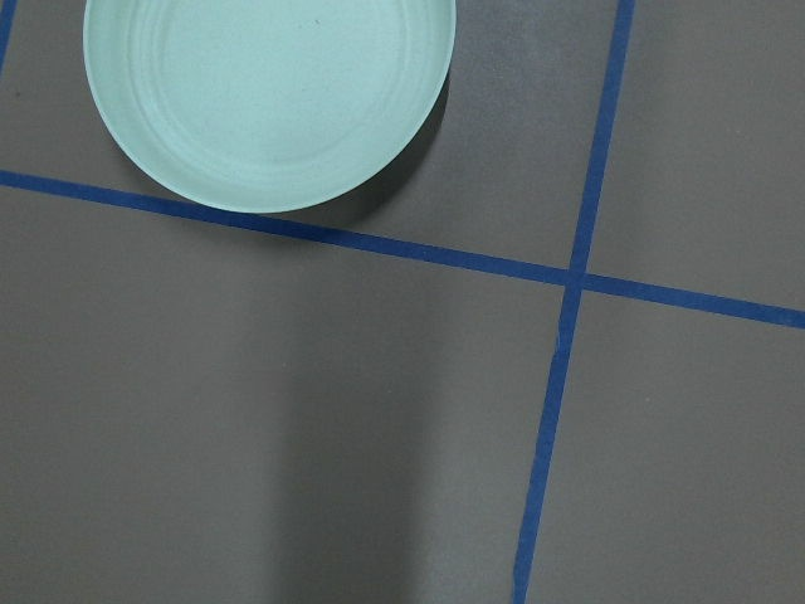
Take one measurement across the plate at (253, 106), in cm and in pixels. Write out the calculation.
Physical size ~ 20.3 cm
Edge pixels: (97, 106), (432, 106)
Apparent size = 432 - 97 = 335 px
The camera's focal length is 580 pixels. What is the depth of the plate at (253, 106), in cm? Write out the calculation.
Distance = focal length * physical size / apparent size = 580 * 20.3 / 335 = 35.1 cm
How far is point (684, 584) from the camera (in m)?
0.341
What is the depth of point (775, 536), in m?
0.337
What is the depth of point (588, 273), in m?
0.351
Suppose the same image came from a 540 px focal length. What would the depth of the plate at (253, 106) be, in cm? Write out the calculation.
Distance = focal length * physical size / apparent size = 540 * 20.3 / 335 = 32.7 cm
